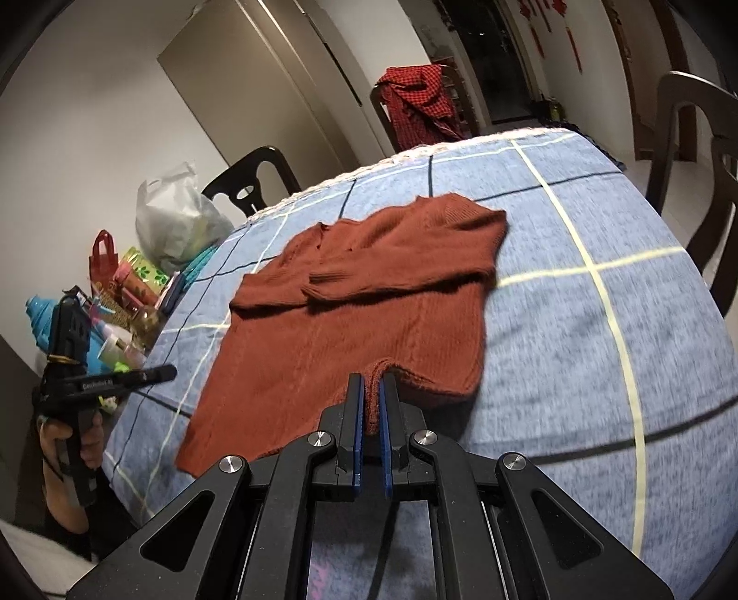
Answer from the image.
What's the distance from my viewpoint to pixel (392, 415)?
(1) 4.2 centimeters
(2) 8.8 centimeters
(2)
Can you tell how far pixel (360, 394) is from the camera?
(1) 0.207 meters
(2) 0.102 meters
(2)
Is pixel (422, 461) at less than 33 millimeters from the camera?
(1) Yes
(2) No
(2)
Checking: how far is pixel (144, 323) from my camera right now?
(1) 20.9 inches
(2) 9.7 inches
(1)
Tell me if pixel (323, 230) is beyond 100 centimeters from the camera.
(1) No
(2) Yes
(1)
